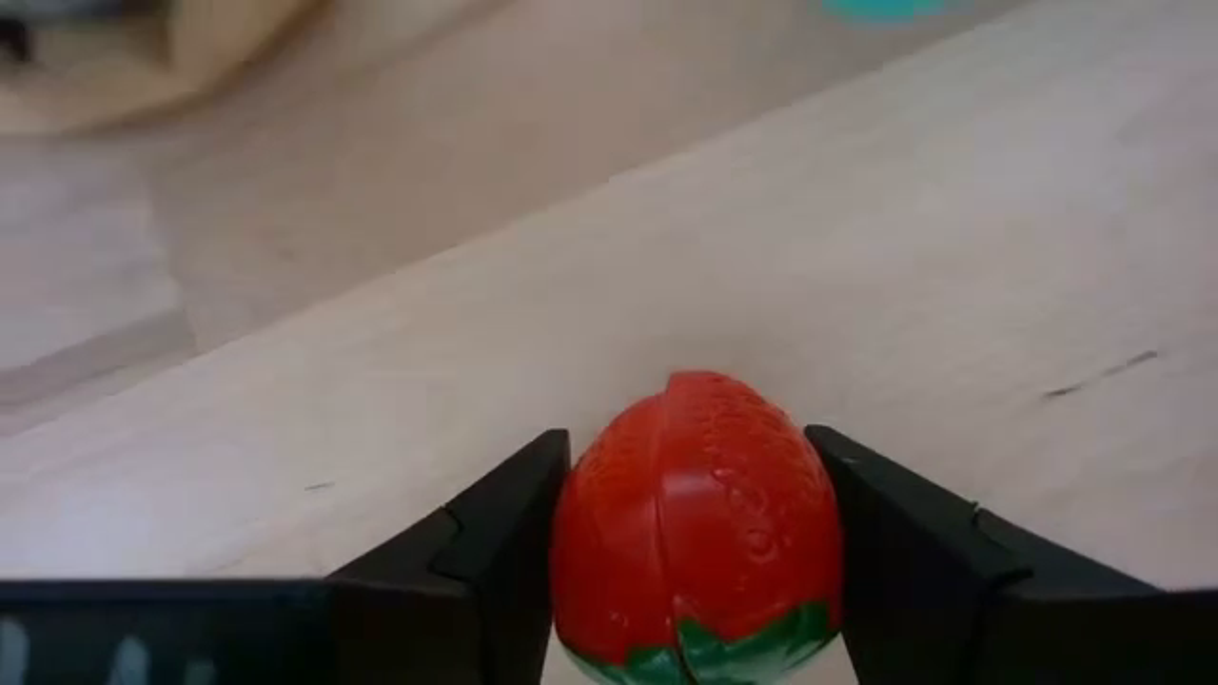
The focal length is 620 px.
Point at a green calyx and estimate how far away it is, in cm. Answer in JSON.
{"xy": [781, 645], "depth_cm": 7.2}
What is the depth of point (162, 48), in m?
0.13
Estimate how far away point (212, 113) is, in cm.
14.4
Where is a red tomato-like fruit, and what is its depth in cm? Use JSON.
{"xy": [695, 554], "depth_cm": 7.3}
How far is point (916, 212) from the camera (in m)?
0.13
